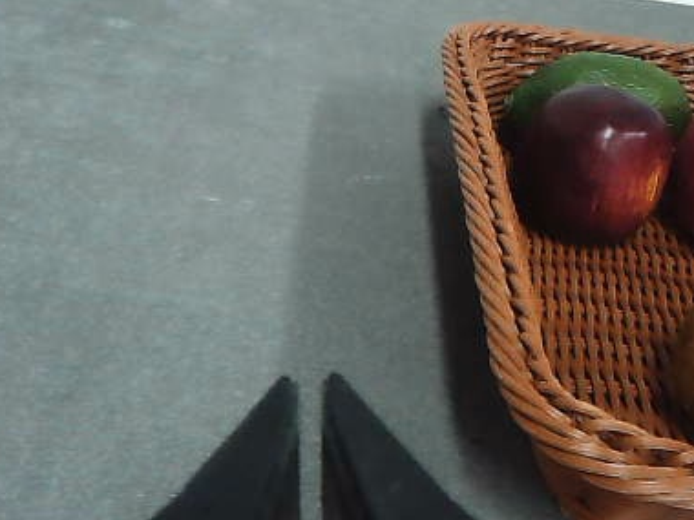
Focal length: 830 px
Of the two, the spot at pixel (143, 345) and the basket located at (517, 347), which is closest to the camera? the basket located at (517, 347)
Say whether the spot at pixel (218, 159) is located less than 10 inches from the camera that shot this. (yes/no) no
What depth does the camera see the spot at pixel (643, 493) at? 8.0 inches
For this image, is the spot at pixel (643, 50) less than 7 inches away from the camera? (yes/no) no
